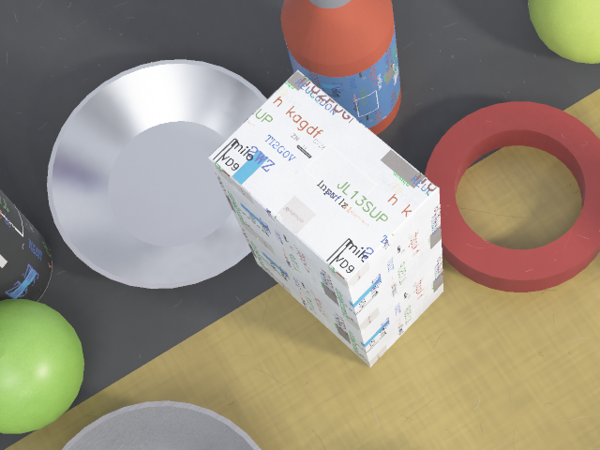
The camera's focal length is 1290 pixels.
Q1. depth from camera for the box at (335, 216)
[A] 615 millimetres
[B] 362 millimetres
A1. A

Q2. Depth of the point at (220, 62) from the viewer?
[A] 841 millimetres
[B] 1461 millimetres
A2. A

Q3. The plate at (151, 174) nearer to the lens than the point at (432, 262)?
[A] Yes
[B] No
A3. B

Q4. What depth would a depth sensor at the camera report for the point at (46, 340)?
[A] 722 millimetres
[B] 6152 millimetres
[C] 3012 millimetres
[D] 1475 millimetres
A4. A

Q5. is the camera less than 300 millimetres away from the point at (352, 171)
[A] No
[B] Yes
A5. A

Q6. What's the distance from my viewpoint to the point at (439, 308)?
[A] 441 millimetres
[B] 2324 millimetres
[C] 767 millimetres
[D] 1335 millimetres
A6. C

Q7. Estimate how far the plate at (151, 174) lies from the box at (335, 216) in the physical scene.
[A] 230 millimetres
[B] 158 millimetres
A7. A

